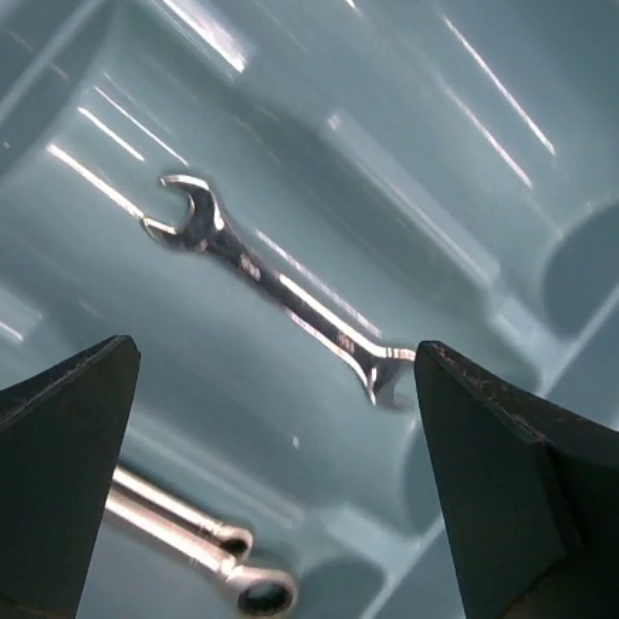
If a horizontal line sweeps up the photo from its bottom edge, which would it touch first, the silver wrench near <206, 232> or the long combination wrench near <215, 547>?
The long combination wrench.

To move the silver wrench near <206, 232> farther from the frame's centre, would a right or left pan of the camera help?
Right.

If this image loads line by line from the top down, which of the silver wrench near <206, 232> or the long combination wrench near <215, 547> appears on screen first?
The silver wrench.

